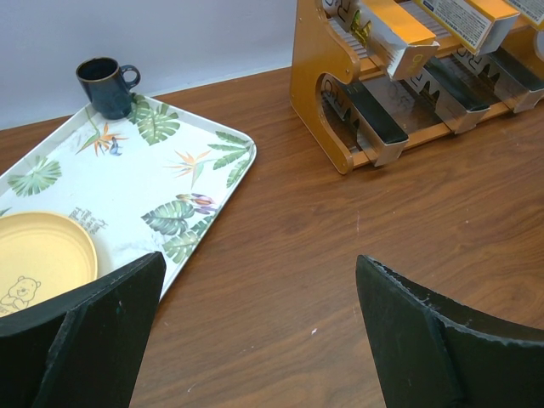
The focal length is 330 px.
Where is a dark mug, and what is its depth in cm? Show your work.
Pixel: (100, 76)
Endpoints: (97, 111), (112, 60)
Size in pixels = sqrt((112 - 97)^2 + (111 - 60)^2) = 53 px
Physical size: about 8.4 cm
Distance = focal length * physical size / size in pixels = 330 * 8.4 / 53 = 52.3 cm
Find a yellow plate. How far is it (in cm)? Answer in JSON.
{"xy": [48, 254], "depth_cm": 41.1}
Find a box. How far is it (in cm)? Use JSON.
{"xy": [480, 23], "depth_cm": 40.1}
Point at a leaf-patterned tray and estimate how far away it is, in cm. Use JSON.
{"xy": [146, 180], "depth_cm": 48.7}
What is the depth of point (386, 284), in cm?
10.8
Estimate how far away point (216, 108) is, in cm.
58.4
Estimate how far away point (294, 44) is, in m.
0.499
